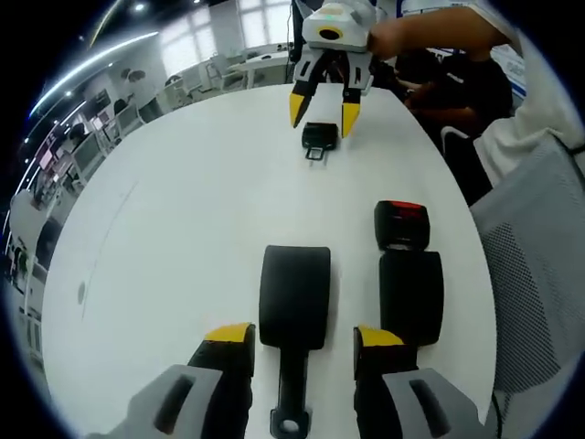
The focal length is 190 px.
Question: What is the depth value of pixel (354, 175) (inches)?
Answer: 9.0 inches

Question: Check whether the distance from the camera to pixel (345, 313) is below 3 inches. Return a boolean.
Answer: False

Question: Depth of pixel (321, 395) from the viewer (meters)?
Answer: 0.111 meters

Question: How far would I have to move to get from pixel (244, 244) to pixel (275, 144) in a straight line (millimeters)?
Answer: 174 millimeters

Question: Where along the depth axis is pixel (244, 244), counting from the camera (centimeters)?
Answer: 18.7 centimeters

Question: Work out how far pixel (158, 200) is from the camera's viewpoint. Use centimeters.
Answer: 23.7 centimeters

